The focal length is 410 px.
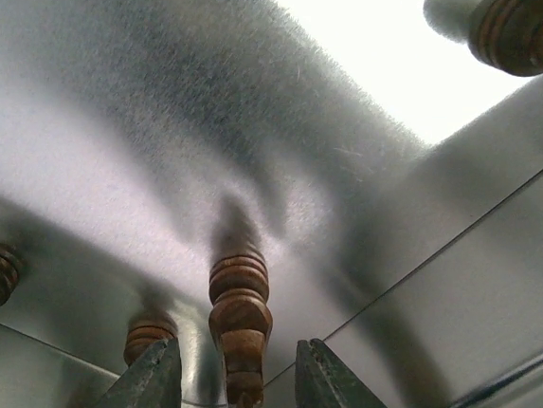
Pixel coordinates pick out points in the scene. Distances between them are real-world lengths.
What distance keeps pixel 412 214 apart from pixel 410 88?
0.116 feet

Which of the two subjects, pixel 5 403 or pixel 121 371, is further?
pixel 121 371

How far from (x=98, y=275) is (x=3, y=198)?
0.033m

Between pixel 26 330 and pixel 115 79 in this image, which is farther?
pixel 26 330

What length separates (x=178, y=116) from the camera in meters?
0.094

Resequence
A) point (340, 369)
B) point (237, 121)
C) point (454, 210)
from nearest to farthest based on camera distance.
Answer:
point (340, 369), point (237, 121), point (454, 210)

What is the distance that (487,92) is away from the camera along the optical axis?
0.327 ft

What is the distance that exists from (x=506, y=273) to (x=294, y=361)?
7.3 cm

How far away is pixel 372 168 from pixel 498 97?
0.032m

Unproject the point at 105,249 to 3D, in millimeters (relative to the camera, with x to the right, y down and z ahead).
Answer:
(-47, 13, 111)

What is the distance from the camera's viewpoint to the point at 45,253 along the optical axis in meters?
0.110

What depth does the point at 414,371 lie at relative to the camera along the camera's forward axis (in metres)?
0.108

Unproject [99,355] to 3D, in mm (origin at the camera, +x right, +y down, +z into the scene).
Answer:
(-59, 52, 134)

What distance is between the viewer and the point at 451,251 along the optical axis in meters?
0.122

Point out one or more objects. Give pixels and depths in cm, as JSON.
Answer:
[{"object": "shiny square metal tray", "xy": [63, 128], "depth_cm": 9.2}]

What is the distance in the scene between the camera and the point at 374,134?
102 millimetres

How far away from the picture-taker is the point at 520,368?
9.1 cm

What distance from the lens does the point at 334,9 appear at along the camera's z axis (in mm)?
86
